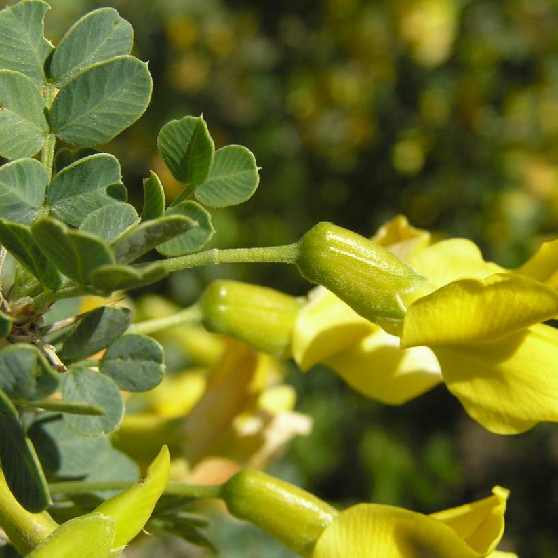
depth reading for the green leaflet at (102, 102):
99 mm
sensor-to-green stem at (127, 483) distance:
105 mm
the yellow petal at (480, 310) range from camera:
100 mm
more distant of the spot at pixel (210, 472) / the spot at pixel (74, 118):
the spot at pixel (210, 472)
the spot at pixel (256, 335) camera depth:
122 mm
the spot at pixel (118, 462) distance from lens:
119 mm
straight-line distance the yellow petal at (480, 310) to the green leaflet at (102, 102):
34 mm
